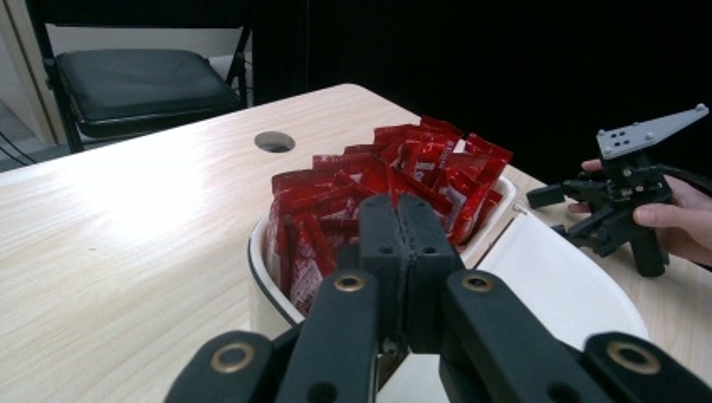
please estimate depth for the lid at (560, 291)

Roughly 7.5in.

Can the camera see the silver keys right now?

Nope.

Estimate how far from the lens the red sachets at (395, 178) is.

Roughly 6.5in.

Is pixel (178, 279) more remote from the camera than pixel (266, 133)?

Nope.

